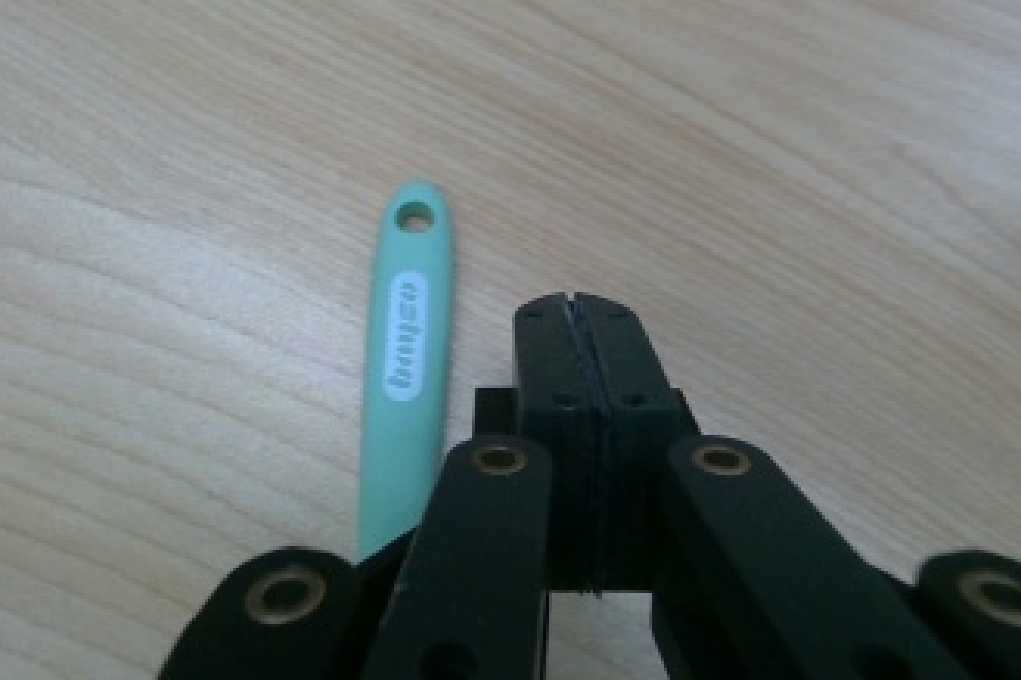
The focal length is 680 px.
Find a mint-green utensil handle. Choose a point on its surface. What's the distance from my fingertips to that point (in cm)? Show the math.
Where the fingertips would meet: at (567, 346), depth ≈ 11.2 cm
Mint-green utensil handle: at (408, 358), depth ≈ 12.3 cm
Forward = object depth - fingertip depth = 12.3 - 11.2 = 1.1 cm
Right of the fingertips ≈ -2.8 cm
Down from the fingertips ≈ 0.3 cm
Distance = √(forward² + right² + down²) = √(1.1² + (-2.8)² + 0.3²) = 3.0 cm
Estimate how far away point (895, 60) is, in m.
0.162
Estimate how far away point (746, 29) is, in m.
0.163
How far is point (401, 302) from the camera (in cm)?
12.6
